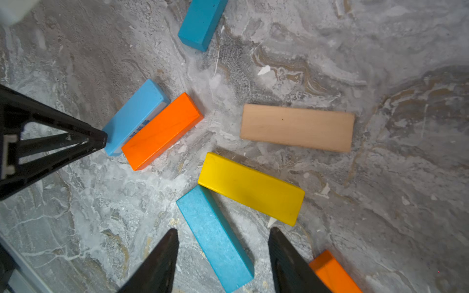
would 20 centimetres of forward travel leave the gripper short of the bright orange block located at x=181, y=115 No.
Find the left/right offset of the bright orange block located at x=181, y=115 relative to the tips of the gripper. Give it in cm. Left by 4.5 centimetres.
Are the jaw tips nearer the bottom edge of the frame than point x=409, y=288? No.
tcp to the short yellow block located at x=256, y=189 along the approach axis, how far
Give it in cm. 5.1 centimetres.
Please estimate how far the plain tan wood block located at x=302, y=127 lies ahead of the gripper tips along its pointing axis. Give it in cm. 6.9 centimetres.
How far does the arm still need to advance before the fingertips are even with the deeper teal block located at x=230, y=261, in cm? 2.4 centimetres.
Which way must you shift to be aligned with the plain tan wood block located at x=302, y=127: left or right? Right.
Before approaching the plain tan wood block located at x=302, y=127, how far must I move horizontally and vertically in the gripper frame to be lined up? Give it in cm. Right by 6.4 centimetres / up by 3.8 centimetres.
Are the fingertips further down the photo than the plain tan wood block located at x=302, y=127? Yes.
